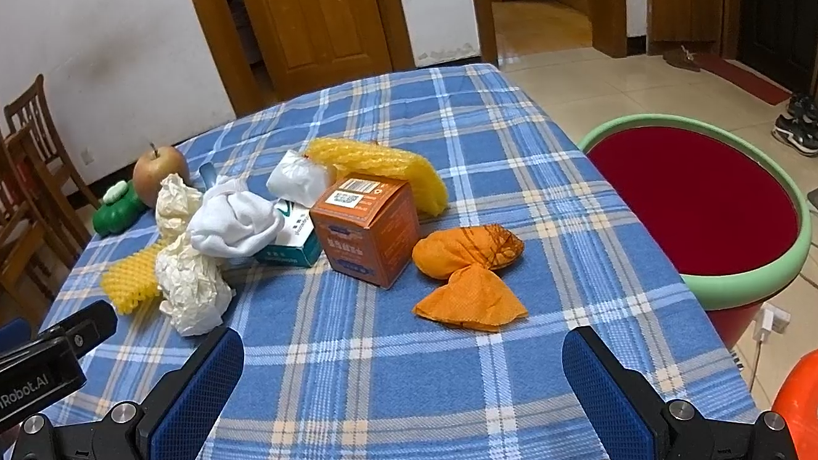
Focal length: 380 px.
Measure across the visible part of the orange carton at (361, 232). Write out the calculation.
True span ≈ 6.2 cm
Edge pixels: (347, 274), (381, 177)
Apparent span = √((381 - 347)² + (274 - 177)²) = 103 px
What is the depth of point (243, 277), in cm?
25.3
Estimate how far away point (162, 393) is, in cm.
6.9
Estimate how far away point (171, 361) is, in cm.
20.3
